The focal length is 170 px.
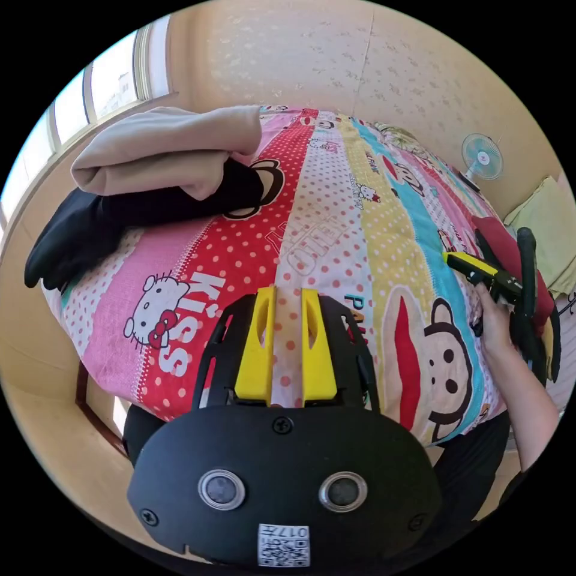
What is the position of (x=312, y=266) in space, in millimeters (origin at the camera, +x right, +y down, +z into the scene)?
(24, -30, 179)

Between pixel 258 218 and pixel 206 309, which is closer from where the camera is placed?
pixel 206 309

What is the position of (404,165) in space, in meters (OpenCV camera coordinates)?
(0.419, -0.470, 0.424)

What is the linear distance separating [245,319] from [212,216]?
0.637 feet

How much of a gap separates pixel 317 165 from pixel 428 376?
0.405 metres

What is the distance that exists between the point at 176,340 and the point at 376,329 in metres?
0.190

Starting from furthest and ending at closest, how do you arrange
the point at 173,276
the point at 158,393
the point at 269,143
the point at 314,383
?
the point at 269,143, the point at 173,276, the point at 158,393, the point at 314,383

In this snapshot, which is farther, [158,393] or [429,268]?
[429,268]

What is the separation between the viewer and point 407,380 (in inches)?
5.15

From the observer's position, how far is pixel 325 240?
20.0cm

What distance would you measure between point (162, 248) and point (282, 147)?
37.2 centimetres

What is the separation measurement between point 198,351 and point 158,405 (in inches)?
3.02

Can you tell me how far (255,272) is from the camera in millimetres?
168

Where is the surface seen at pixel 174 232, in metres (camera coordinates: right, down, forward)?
(-0.161, -0.085, 0.193)

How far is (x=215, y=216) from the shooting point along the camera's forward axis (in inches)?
8.43

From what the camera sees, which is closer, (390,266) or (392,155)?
(390,266)

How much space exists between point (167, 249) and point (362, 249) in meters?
0.249

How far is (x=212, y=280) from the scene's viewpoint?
0.518 feet

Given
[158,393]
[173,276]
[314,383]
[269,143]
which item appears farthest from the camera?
[269,143]

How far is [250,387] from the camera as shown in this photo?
63mm

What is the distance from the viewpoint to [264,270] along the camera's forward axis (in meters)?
0.170

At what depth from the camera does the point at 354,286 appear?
0.172 m

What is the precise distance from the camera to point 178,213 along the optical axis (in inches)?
7.71
